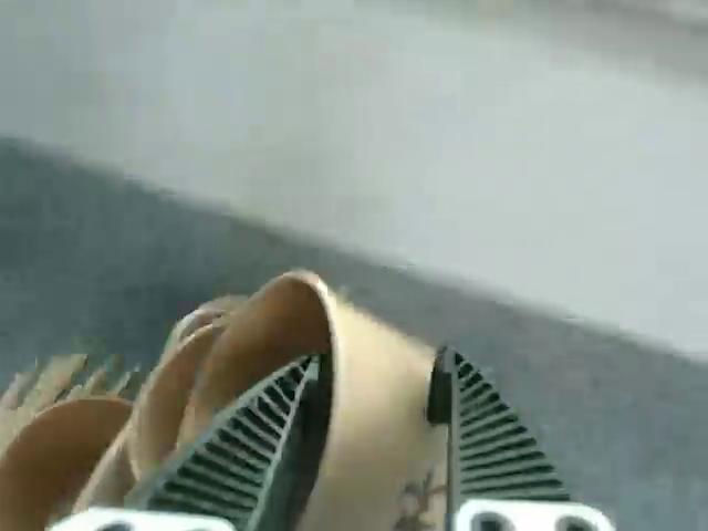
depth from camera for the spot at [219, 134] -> 0.475 m.
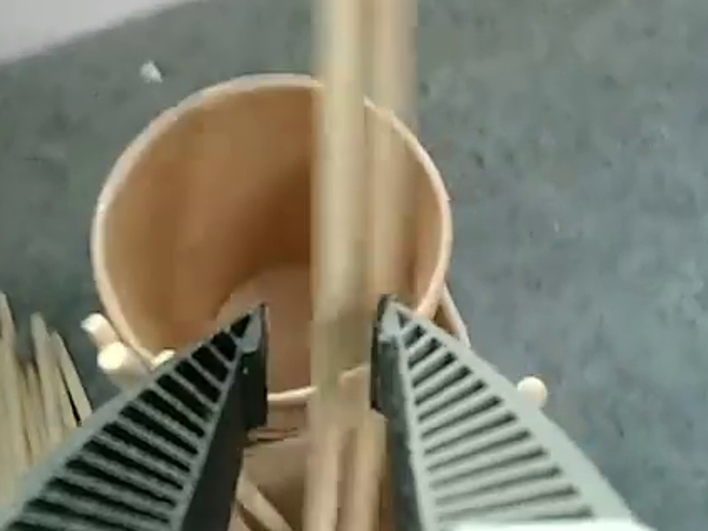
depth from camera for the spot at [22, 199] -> 0.394 m.
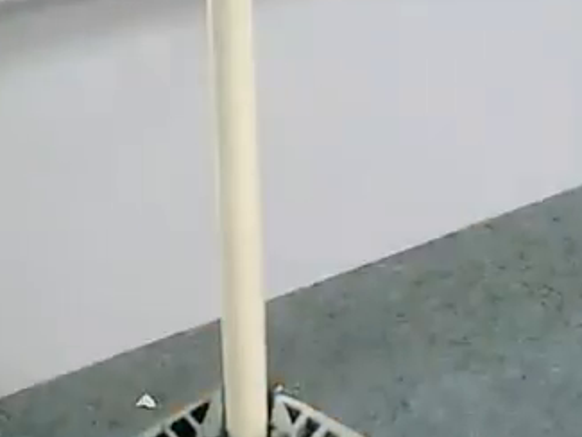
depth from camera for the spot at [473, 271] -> 0.559 m.
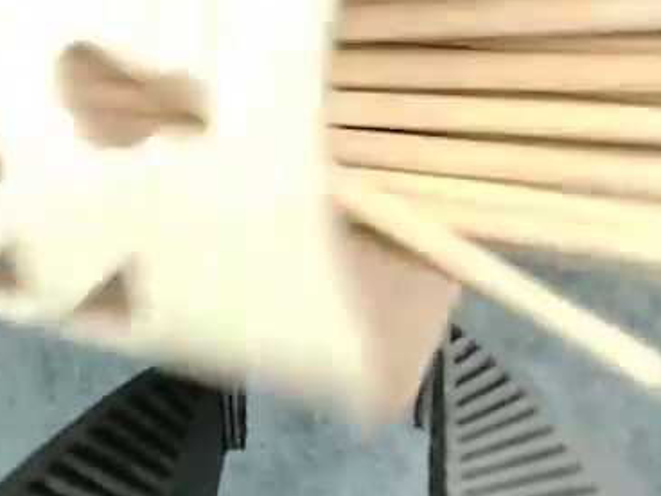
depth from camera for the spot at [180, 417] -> 0.109 m.
